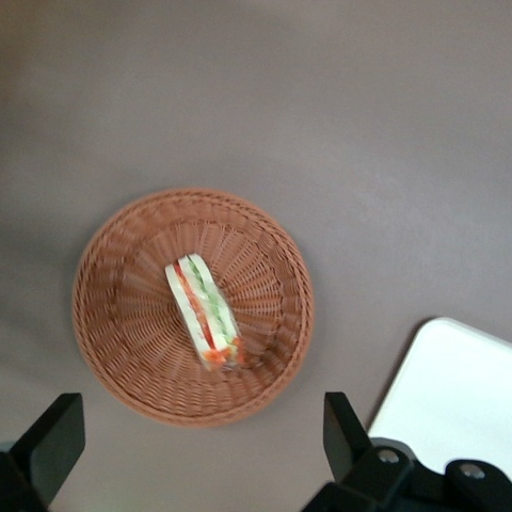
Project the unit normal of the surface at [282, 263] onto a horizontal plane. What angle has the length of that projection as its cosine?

30 degrees

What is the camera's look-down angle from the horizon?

85 degrees

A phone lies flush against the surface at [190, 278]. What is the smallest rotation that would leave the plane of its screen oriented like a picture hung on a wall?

39 degrees

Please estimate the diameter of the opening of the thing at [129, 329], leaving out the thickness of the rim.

27.3cm

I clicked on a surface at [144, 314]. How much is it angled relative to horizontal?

3 degrees

